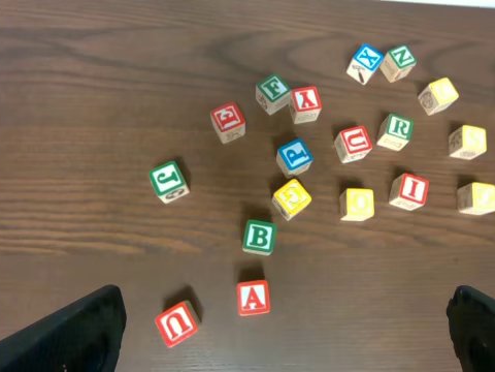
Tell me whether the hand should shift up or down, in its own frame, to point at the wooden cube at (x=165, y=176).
down
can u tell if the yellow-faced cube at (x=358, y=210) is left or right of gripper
right
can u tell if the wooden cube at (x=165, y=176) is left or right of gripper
left
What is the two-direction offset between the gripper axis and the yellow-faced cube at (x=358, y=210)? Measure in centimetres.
8.0cm to the right / 10.9cm down
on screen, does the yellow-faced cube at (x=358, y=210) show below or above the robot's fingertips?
above
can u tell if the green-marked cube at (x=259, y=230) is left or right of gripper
left
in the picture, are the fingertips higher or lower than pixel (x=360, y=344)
higher
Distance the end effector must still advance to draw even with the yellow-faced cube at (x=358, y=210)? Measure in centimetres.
24.1cm
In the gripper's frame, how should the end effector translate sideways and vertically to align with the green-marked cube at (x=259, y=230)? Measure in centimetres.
2.5cm to the left / 11.9cm down
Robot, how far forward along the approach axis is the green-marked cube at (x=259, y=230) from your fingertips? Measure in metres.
0.216m
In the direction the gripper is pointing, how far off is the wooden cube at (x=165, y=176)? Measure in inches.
9.6in
